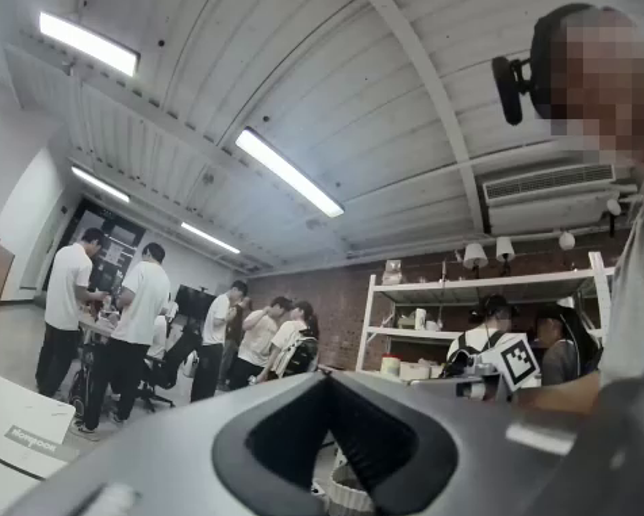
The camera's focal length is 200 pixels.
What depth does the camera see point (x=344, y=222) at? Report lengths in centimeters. 294.8 cm, roughly.
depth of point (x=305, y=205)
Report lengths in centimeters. It's roughly 276.7 cm from the lens.
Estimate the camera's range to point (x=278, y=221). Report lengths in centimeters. Its depth is about 330.1 cm.
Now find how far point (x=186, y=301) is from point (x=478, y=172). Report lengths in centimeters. Straight line: 584.8 cm.
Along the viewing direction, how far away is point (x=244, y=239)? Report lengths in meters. The camera is 4.195 m from point (x=244, y=239).
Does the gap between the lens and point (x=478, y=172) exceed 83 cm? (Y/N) Y
